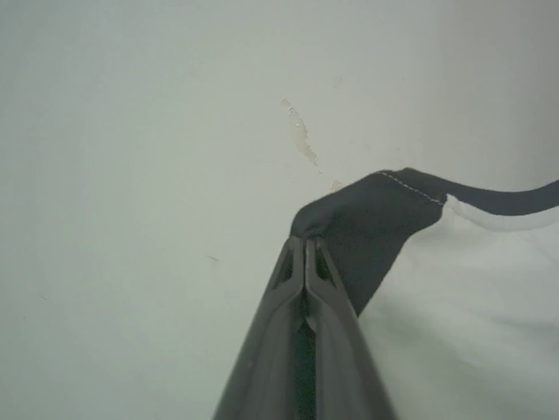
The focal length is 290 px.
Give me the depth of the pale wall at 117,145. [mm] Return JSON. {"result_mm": 298}
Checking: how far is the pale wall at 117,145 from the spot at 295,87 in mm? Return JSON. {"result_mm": 192}
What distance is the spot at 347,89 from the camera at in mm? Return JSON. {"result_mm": 323}
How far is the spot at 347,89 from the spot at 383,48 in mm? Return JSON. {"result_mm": 73}
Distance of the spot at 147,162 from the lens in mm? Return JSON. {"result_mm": 304}
